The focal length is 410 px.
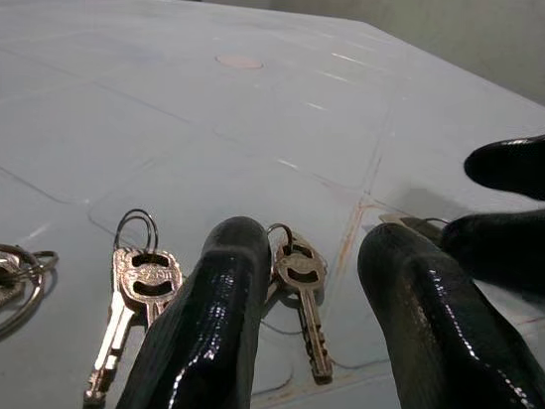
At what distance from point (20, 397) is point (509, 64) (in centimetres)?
96.1

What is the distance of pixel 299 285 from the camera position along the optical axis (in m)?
0.150

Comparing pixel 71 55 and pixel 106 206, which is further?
pixel 71 55

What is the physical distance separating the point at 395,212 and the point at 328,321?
0.092 meters

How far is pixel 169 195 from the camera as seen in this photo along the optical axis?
0.192m

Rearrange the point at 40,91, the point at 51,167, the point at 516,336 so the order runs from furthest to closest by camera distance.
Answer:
the point at 40,91
the point at 51,167
the point at 516,336

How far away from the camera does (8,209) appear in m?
0.165

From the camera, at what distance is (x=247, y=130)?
0.897 feet

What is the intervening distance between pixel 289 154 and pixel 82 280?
5.75 inches

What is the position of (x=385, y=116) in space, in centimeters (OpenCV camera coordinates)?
(10.0, -7.7, 34.7)

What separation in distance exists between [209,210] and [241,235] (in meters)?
0.097

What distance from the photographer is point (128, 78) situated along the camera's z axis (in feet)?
1.069

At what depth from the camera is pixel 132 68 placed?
0.347 m

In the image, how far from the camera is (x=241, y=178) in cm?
21.7

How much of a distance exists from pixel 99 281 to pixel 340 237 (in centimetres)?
10.1

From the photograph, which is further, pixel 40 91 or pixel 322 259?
pixel 40 91

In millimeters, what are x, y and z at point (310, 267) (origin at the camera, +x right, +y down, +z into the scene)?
(16, 25, 160)

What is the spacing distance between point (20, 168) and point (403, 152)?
230 mm

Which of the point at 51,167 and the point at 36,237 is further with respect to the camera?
the point at 51,167

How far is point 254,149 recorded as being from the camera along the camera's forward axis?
0.249 meters

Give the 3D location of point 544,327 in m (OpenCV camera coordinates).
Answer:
(0.108, 0.049, 0.154)

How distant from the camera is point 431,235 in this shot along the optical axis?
196mm

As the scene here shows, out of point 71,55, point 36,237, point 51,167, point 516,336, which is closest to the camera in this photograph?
point 516,336
